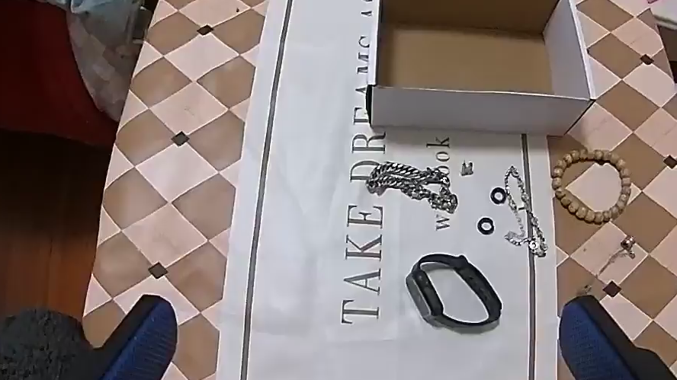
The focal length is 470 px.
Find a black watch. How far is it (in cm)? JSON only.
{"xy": [422, 289], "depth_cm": 34.9}
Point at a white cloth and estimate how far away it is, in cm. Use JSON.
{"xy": [325, 344], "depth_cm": 34.3}
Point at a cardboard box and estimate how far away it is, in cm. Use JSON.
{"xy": [490, 55], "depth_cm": 43.4}
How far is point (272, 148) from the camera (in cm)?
40.2
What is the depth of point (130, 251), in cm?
36.6
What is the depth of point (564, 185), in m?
0.39
